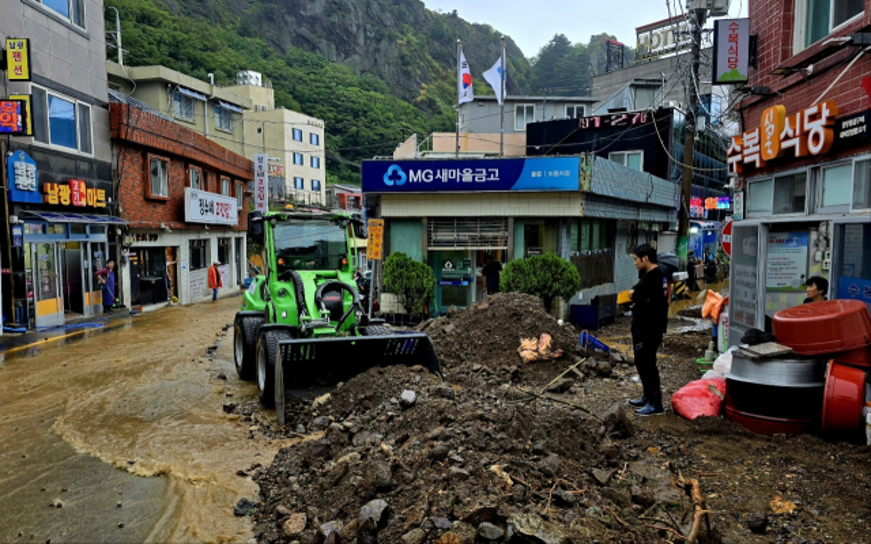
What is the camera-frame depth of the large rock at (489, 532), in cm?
334.0
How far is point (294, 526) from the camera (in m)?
4.10
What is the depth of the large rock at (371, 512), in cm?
379.9
